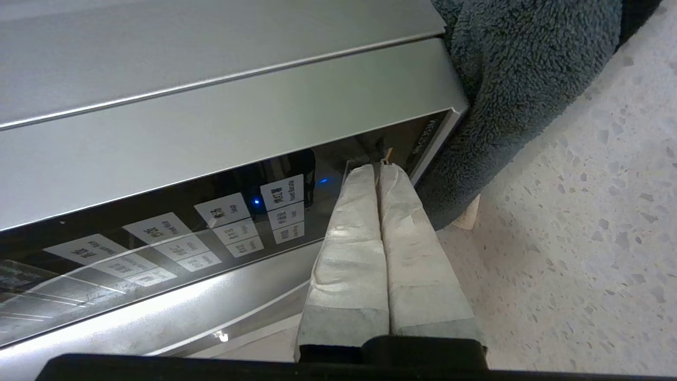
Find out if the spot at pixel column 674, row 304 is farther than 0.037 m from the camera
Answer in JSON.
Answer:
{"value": true}
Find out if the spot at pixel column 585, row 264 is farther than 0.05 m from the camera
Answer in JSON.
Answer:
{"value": true}
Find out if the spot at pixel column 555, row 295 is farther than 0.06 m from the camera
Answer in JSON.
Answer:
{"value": true}
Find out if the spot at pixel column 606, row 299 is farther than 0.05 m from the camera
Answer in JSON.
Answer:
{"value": true}
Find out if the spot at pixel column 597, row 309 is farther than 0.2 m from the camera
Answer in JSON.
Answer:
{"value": false}
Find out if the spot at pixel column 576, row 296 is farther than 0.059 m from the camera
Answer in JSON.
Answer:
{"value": true}
